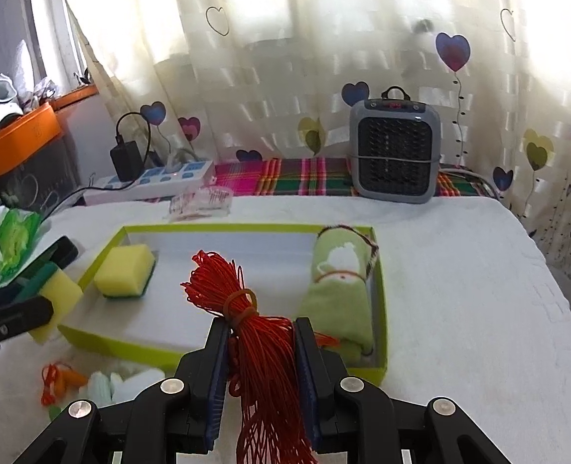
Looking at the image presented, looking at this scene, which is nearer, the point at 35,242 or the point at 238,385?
the point at 238,385

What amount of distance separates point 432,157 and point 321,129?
20.7cm

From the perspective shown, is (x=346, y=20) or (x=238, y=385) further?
(x=346, y=20)

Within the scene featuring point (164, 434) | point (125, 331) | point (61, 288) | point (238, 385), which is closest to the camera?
point (164, 434)

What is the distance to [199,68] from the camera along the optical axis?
42.1cm

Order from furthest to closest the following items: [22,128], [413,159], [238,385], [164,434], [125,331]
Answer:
[22,128] → [413,159] → [125,331] → [238,385] → [164,434]

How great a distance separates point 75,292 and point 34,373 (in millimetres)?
152

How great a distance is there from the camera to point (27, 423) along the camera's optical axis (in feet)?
0.50

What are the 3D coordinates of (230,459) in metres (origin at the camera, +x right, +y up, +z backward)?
(-0.032, -0.144, -0.153)

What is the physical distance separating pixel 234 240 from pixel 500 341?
0.27m

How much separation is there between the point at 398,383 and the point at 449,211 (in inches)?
9.67

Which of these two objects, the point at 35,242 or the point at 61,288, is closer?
the point at 61,288

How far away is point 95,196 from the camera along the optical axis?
481 millimetres

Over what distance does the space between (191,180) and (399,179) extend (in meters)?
0.31

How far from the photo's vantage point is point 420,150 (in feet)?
1.11

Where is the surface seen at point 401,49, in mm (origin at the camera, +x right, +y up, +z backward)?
(184, 282, -387)

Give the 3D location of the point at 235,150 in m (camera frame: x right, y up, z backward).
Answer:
(-0.088, 0.148, -0.537)

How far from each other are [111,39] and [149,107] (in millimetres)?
152

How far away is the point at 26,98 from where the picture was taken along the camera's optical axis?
415 millimetres

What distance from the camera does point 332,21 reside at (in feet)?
1.22

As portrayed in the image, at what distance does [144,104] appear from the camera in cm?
45.5

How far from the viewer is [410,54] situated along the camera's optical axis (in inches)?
15.40

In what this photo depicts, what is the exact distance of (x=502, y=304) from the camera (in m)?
0.23
